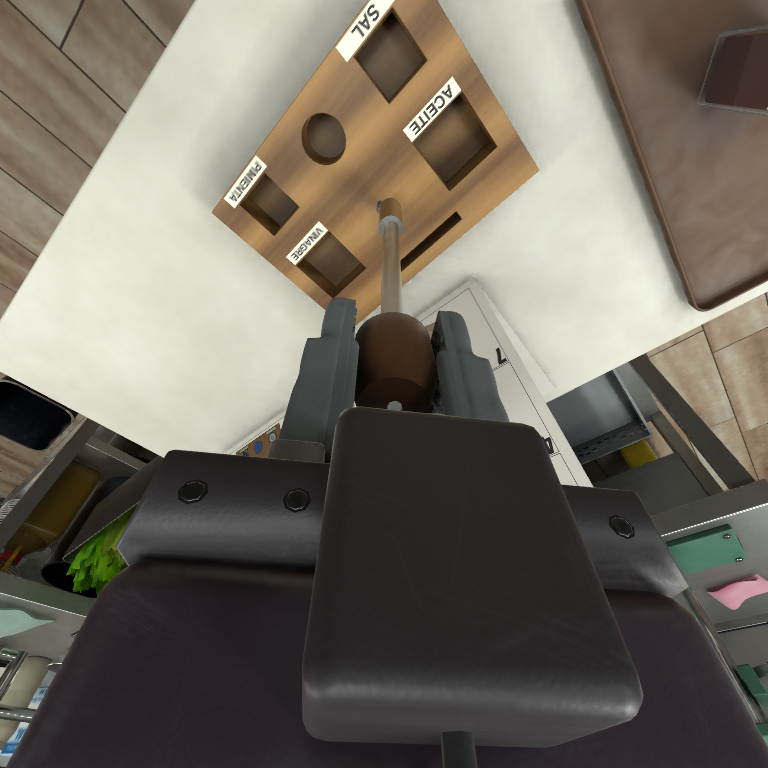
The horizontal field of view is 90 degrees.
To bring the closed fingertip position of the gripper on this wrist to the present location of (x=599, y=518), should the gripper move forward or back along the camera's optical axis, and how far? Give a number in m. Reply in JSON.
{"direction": "back", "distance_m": 0.083}

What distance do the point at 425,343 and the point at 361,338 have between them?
2.3cm

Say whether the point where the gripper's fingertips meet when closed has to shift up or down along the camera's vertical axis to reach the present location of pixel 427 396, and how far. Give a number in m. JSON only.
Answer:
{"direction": "down", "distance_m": 0.024}

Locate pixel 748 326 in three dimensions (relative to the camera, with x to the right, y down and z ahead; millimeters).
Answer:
(1368, -216, 1439)

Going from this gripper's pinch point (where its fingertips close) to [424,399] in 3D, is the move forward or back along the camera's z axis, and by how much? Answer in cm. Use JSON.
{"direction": "back", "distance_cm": 3.3}

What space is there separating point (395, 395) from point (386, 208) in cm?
18.5

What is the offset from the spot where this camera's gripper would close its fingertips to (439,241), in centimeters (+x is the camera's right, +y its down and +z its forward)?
(4.4, -10.1, 16.9)

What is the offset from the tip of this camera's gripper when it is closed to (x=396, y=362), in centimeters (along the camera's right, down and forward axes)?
(0.1, 1.4, -3.6)

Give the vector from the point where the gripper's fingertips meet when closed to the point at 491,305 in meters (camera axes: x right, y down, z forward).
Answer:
(0.109, -0.062, 0.243)

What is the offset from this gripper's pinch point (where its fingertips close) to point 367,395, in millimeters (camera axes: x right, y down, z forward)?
(-9, 24, -35)

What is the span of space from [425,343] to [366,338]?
2.1cm

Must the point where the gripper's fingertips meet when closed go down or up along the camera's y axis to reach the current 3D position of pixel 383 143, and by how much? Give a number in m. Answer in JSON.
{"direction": "up", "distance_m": 0.156}

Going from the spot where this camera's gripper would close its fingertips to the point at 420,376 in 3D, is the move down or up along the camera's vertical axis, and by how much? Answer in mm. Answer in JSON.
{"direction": "down", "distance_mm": 18}

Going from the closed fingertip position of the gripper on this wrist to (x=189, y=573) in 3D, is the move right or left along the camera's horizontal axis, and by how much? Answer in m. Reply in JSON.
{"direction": "left", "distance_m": 0.032}

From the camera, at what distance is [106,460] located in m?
1.280

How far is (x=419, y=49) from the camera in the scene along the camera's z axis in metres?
0.251

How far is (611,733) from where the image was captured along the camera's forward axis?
0.158ft

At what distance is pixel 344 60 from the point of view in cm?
25.1

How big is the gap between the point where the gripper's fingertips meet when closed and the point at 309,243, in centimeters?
20.8

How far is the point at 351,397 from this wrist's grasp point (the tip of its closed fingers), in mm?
58
